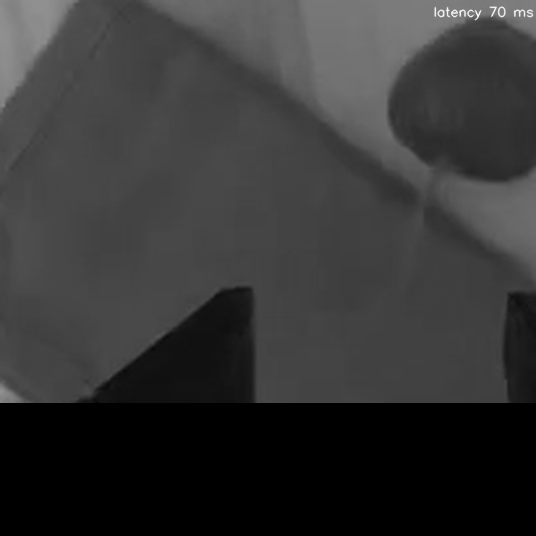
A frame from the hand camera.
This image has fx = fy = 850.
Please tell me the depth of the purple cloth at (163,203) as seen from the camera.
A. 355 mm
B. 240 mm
B.

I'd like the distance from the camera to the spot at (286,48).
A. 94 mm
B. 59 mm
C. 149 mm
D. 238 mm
D.

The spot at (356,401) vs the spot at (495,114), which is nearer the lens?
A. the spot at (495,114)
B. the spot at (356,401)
A.

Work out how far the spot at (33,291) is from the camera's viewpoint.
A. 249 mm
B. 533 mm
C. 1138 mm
A.

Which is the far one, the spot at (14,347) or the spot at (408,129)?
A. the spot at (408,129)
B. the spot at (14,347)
B.

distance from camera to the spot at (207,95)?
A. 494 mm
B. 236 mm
B.

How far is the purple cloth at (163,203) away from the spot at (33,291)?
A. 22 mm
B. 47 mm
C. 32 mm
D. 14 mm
B.

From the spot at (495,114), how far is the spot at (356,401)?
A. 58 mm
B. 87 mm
B.

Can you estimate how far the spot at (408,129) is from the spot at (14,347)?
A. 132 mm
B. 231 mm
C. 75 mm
A.

